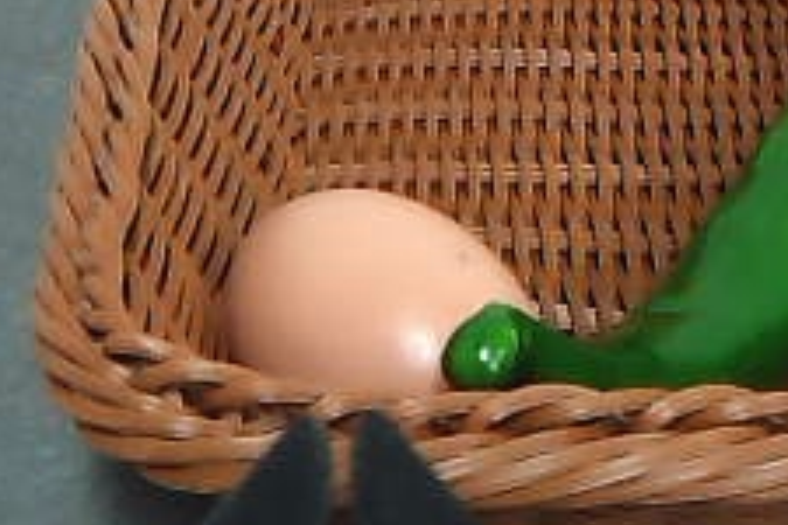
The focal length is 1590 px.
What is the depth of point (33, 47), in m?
0.385
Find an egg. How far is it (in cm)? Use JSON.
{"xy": [351, 288], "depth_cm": 24.5}
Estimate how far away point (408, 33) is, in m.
0.375
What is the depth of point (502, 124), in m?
0.343
